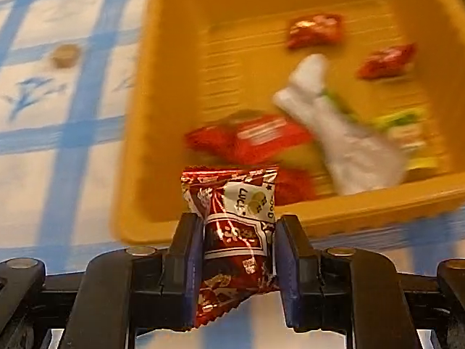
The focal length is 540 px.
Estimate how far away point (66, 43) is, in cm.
50.1
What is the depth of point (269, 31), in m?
0.449
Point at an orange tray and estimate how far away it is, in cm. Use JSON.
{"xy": [213, 56], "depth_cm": 44.0}
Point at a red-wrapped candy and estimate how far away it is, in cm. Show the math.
Position in the image: (386, 62)
Endpoints: (361, 65), (411, 59)
Apparent span = √((411 - 361)² + (65 - 59)²) = 50 px
Real span ≈ 3.6 cm
Depth = focal length · real span / apparent span = 540 · 3.6 / 50 = 38.9 cm
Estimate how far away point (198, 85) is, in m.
0.412
